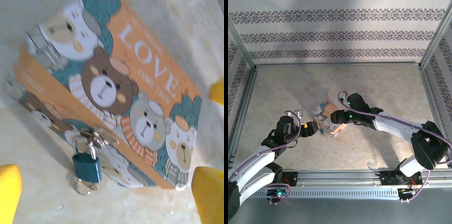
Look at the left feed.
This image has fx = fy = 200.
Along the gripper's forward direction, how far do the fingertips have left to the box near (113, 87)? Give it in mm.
Around 77 millimetres.
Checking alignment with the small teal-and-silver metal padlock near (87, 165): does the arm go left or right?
Left.
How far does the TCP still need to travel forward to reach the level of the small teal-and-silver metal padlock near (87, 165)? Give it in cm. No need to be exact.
Around 6 centimetres.
